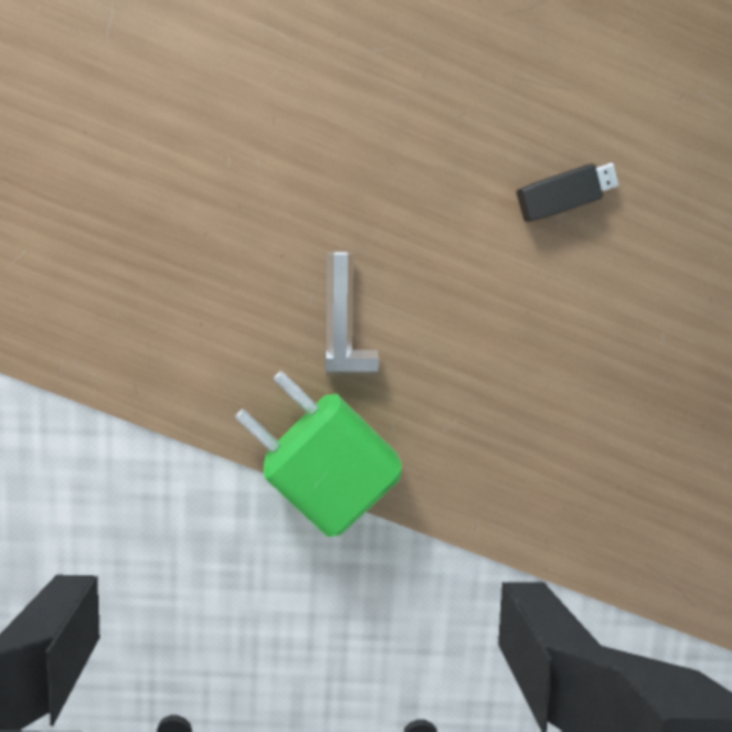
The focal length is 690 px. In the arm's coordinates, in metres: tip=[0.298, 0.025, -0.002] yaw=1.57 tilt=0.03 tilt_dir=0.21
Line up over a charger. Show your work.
Charger: at (327, 461)
Going straight down, the gripper lands at: (298, 475)
Offset right in the picture ≈ 0.010 m
Offset up in the picture ≈ 0.005 m
Picture right, in the arm's axes = (cos(yaw), sin(yaw)) = (cos(1.57), sin(1.57)) = (0.001, 1.000)
Picture up, in the arm's axes = (-sin(yaw), cos(yaw)) = (-1.000, 0.001)
Move = offset right · picture right + offset up · picture up = 0.010 · (0.001, 1.000) + 0.005 · (-1.000, 0.001) = (-0.005, 0.010) m
Goal = tip + move = (0.298, 0.025) + (-0.005, 0.010) = (0.293, 0.035) m
Length of the move = √((-0.005)² + 0.010²) = 0.011 m
Lined up to begin with (within 0.02 m)? 0.011 < 0.02, so yes
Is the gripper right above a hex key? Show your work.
Hex key: at (342, 321)
Going straight down, the gripper lands at: (298, 475)
Offset right in the picture ≈ 0.015 m
Offset up in the picture ≈ 0.050 m
Picture right, in the arm's axes = (cos(yaw), sin(yaw)) = (cos(1.57), sin(1.57)) = (0.001, 1.000)
Picture up, in the arm's axes = (-sin(yaw), cos(yaw)) = (-1.000, 0.001)
Move = offset right · picture right + offset up · picture up = 0.015 · (0.001, 1.000) + 0.050 · (-1.000, 0.001) = (-0.050, 0.015) m
Goal = tip + move = (0.298, 0.025) + (-0.050, 0.015) = (0.248, 0.040) m
Length of the move = √((-0.050)² + 0.015²) = 0.052 m
Lined up (within 0.02 m)? 0.052 ≥ 0.02, so no
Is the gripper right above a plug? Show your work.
Plug: at (566, 191)
Going straight down, the gripper lands at: (298, 475)
Offset right in the picture ≈ 0.089 m
Offset up in the picture ≈ 0.094 m
Picture right, in the arm's axes = (cos(yaw), sin(yaw)) = (cos(1.57), sin(1.57)) = (0.001, 1.000)
Picture up, in the arm's axes = (-sin(yaw), cos(yaw)) = (-1.000, 0.001)
Move = offset right · picture right + offset up · picture up = 0.089 · (0.001, 1.000) + 0.094 · (-1.000, 0.001) = (-0.094, 0.089) m
Goal = tip + move = (0.298, 0.025) + (-0.094, 0.089) = (0.204, 0.114) m
Length of the move = √((-0.094)² + 0.089²) = 0.129 m
Lined up (within 0.02 m)? 0.129 ≥ 0.02, so no
